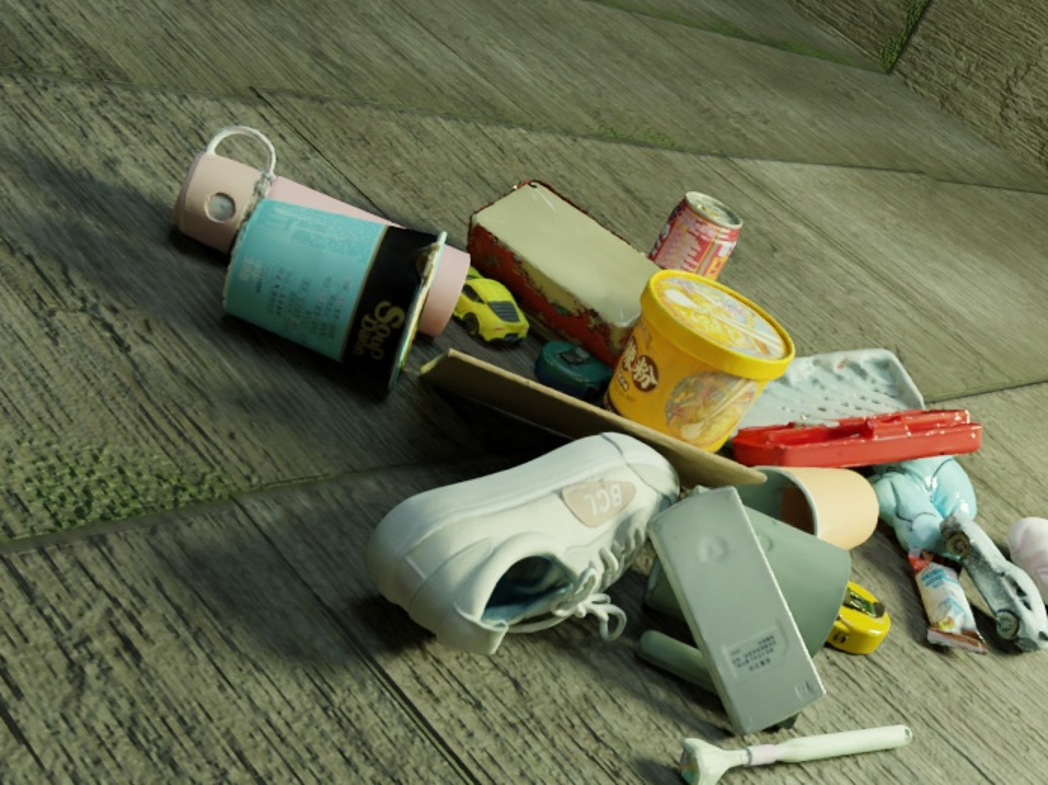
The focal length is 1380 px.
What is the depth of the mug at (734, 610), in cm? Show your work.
Edges: (734, 489), (736, 733)
Actual size ≈ 14.7 cm
Size in the image = √((736 - 734)² + (733 - 489)²) = 244 px
Distance from the camera = focal length · actual size / size in the image = 1380 · 14.7 / 244 = 83.1 cm
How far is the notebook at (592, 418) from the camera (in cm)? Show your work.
Edges: (430, 361), (745, 486)
Actual size ≈ 22.1 cm
Size in the image = √((745 - 430)² + (486 - 361)²) = 339 px
Distance from the camera = focal length · actual size / size in the image = 1380 · 22.1 / 339 = 90.0 cm
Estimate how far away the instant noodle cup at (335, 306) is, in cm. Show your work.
Edges: (229, 251), (420, 317)
Actual size ≈ 13.1 cm
Size in the image = √((420 - 229)² + (317 - 251)²) = 202 px
Distance from the camera = focal length · actual size / size in the image = 1380 · 13.1 / 202 = 89.5 cm
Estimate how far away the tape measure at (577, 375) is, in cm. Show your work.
Edges: (537, 355), (608, 385)
Actual size ≈ 5.8 cm
Size in the image = √((608 - 537)² + (385 - 355)²) = 77 px
Distance from the camera = focal length · actual size / size in the image = 1380 · 5.8 / 77 = 103.9 cm
